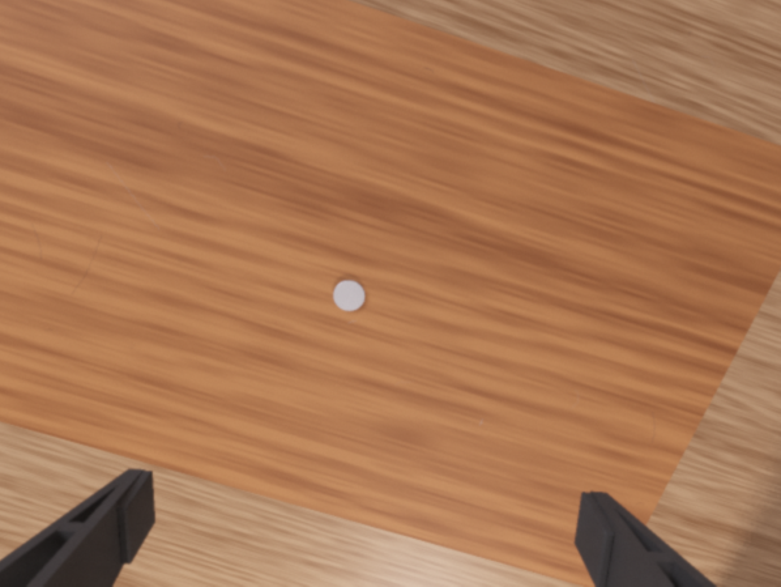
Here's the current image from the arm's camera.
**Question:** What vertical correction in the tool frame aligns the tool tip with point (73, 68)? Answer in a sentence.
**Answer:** Jog 12.6 cm up.

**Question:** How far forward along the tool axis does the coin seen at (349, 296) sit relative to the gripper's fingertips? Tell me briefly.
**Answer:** Estimated 18.8 cm.

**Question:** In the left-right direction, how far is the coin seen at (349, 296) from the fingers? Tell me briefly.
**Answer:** Estimate: 1.4 cm left.

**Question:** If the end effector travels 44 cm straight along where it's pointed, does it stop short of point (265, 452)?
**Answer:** no

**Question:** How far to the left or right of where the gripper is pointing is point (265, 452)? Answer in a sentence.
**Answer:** I'd say 6.8 cm left.

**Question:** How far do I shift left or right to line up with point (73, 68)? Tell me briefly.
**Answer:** 16.0 cm left, more or less.

